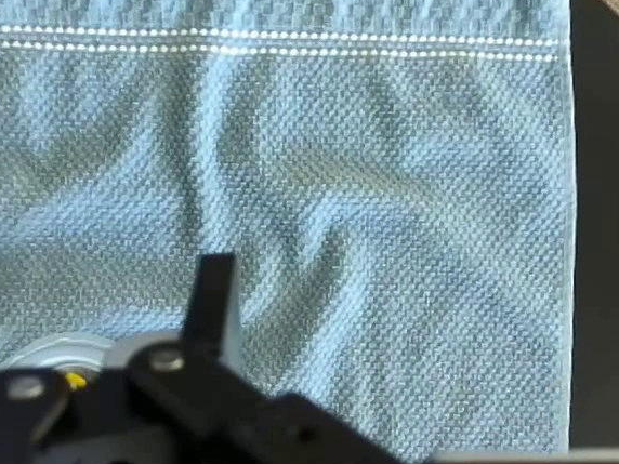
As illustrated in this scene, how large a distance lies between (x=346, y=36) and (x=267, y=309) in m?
0.15

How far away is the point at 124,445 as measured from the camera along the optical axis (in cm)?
11.3

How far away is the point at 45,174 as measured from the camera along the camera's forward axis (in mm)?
423

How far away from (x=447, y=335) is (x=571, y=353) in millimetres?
70

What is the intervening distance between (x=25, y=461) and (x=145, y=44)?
1.170 feet

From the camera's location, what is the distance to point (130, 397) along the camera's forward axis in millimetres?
113

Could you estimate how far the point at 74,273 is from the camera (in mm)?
423

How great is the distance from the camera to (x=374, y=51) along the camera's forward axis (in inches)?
16.81

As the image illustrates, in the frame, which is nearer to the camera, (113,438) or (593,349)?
(113,438)

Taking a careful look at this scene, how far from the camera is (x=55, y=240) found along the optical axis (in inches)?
16.69

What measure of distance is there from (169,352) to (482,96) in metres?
0.35

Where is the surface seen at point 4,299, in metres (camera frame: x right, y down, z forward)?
(-0.161, 0.035, 0.420)

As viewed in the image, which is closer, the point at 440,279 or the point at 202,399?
the point at 202,399

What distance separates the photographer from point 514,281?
43.2 centimetres

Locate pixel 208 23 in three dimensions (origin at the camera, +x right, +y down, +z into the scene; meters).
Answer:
(-0.054, -0.112, 0.422)

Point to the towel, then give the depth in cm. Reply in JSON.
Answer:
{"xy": [70, 135], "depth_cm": 42.3}

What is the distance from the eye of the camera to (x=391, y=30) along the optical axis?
42.6 cm
